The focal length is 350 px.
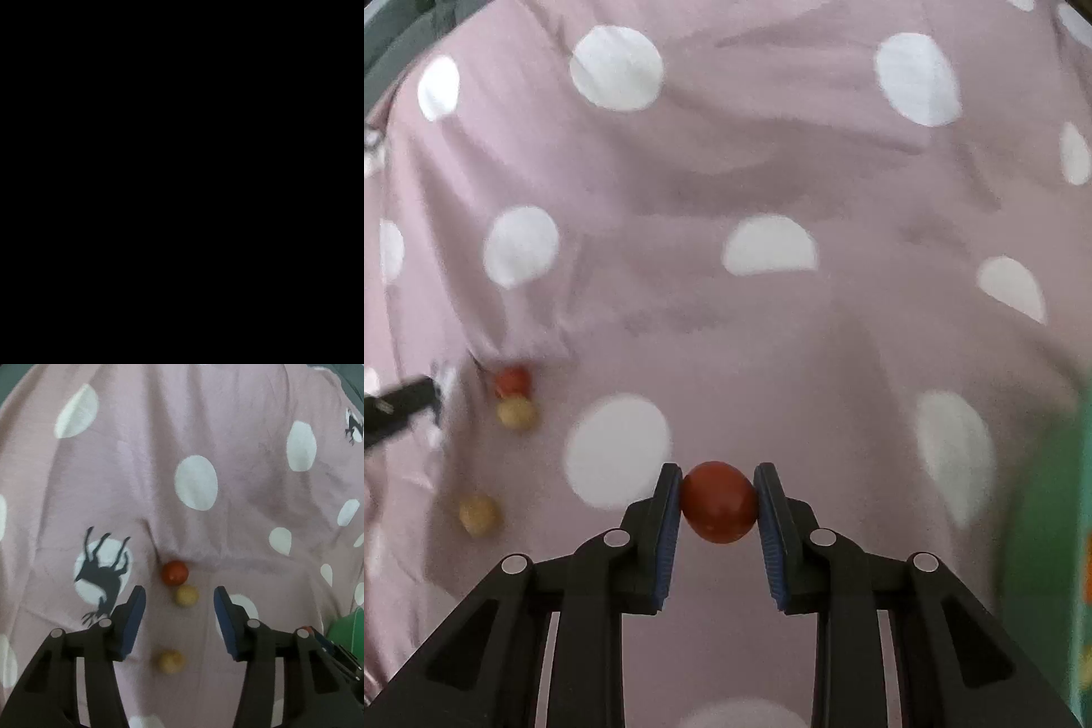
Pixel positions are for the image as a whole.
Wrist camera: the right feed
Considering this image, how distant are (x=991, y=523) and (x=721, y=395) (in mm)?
168

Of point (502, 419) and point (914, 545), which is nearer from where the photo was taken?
point (914, 545)

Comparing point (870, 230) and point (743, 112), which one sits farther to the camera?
point (870, 230)

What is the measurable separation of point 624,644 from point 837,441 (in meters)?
0.149

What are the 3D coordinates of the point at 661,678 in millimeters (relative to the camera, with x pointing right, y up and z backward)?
(-30, -147, -110)

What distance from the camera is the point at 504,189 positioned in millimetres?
213

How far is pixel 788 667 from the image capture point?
0.349 ft

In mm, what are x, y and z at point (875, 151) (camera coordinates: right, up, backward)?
(101, 146, -188)

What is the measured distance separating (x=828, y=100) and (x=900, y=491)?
0.225 m

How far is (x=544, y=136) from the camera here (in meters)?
0.188

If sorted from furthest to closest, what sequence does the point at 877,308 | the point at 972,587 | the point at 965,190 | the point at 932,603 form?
the point at 965,190
the point at 877,308
the point at 972,587
the point at 932,603

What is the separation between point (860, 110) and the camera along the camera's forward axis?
168 millimetres

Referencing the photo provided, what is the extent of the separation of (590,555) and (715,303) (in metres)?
0.161

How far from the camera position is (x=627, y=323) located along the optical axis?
21.0cm

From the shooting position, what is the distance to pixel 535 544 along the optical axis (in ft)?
0.519

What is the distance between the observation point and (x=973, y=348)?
0.162 metres

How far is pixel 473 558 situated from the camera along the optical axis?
15.2cm

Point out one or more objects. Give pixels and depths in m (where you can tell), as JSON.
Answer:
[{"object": "smooth red oval fruit", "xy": [718, 501], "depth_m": 0.103}, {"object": "green plastic bowl", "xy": [1056, 504]}]
